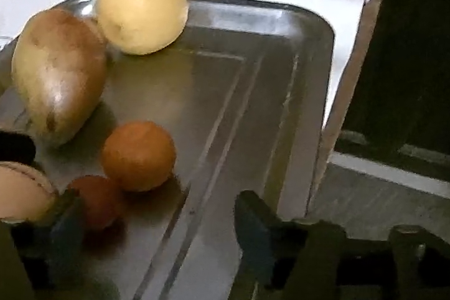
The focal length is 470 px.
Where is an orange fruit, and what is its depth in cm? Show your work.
Pixel: (139, 153)
Edges: (101, 156), (175, 156)
Size in the image = 175 - 101 = 74 px
Real size ~ 3.2 cm
Depth = focal length * real size / size in the image = 470 * 3.2 / 74 = 20.3 cm
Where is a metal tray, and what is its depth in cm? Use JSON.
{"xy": [239, 94], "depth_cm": 25.7}
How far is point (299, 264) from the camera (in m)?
0.076
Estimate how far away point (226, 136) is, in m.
0.230
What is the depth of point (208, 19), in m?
0.320
